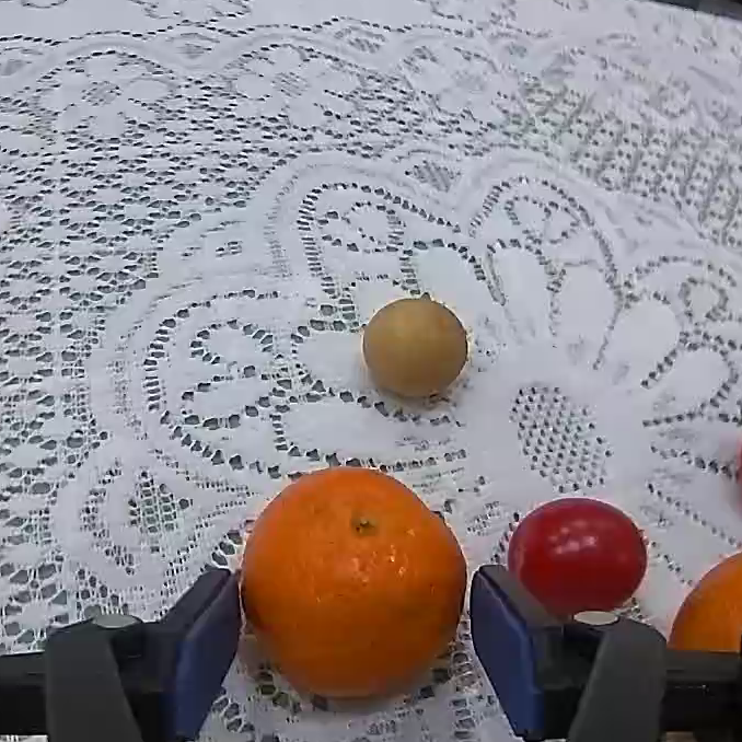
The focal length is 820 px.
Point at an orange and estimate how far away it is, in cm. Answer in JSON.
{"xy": [351, 579], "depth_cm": 13.8}
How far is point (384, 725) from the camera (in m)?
0.17
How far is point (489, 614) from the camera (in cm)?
12.9
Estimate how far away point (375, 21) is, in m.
0.35
